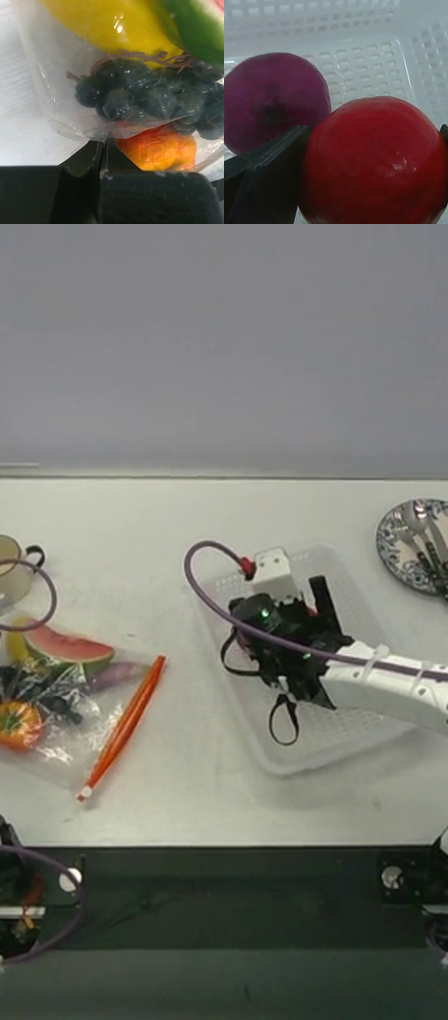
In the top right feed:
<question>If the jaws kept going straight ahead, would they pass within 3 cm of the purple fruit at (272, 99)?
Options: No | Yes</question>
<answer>No</answer>
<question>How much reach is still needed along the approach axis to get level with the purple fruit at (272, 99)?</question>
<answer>1.4 cm</answer>
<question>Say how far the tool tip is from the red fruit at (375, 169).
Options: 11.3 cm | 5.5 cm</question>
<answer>5.5 cm</answer>
